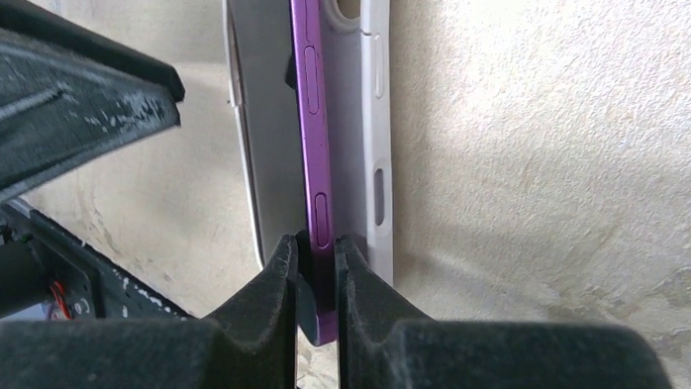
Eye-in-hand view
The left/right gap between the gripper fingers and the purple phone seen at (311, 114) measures 0.2 centimeters left.
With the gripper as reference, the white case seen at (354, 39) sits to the right.
